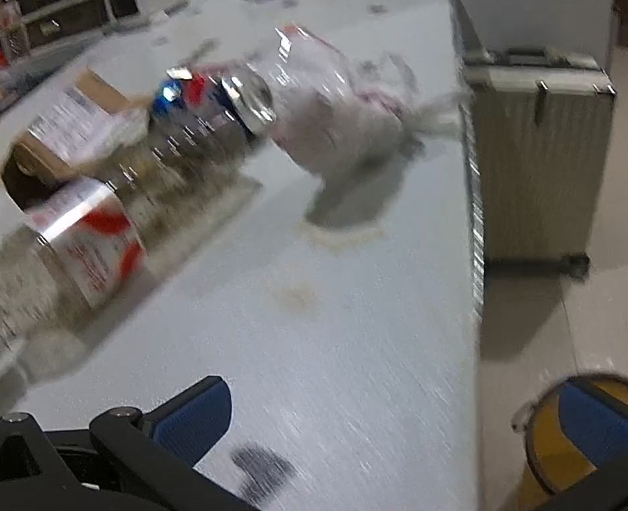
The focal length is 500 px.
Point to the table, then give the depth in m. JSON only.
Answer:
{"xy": [343, 366], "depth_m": 0.221}

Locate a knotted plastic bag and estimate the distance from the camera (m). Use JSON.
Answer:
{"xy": [337, 113], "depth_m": 0.281}

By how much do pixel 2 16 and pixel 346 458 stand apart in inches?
49.11

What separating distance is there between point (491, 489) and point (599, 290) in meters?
0.613

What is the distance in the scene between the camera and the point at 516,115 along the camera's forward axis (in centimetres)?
92.4

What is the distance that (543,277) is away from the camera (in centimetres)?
118.9

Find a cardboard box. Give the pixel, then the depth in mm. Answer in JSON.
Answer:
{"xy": [64, 126], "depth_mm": 365}

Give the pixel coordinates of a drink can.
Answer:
[217, 100]

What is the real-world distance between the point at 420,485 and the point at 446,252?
133 millimetres

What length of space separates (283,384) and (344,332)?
39 mm

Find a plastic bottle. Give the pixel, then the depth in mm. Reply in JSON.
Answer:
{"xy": [91, 233], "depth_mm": 254}

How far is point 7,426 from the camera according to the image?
0.278 ft

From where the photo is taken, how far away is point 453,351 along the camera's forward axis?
214 millimetres

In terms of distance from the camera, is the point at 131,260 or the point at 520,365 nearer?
the point at 131,260

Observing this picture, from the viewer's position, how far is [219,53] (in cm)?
63.1

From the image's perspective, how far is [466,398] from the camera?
19.4cm

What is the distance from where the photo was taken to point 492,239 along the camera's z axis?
1156 millimetres

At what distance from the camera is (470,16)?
1009mm

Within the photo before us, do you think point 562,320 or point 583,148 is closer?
point 583,148

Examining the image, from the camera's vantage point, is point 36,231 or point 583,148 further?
point 583,148

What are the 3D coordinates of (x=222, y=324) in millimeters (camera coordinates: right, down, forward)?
(-48, 35, 255)

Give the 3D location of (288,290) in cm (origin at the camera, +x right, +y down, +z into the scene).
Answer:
(-1.4, 1.9, 26.5)
